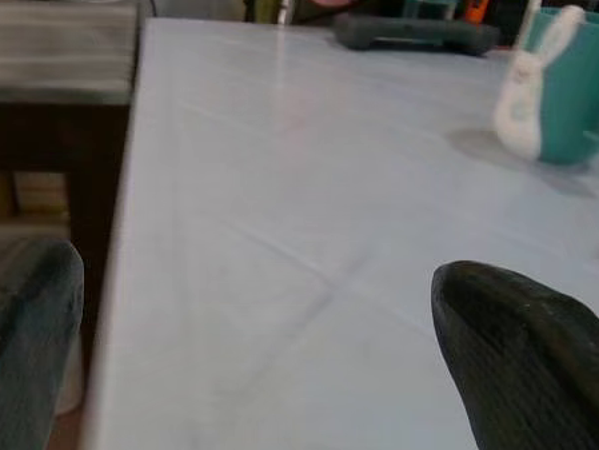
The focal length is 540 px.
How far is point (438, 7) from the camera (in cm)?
73.8
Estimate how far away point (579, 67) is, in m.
0.322
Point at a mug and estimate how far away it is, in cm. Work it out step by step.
Position in the image: (583, 103)
Endpoints: (562, 164), (590, 12)
Apparent size = √((590 - 562)² + (164 - 12)²) = 155 px
Actual size ≈ 9.6 cm
Depth = focal length · actual size / apparent size = 540 · 9.6 / 155 = 33.4 cm
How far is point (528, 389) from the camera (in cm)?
7.2
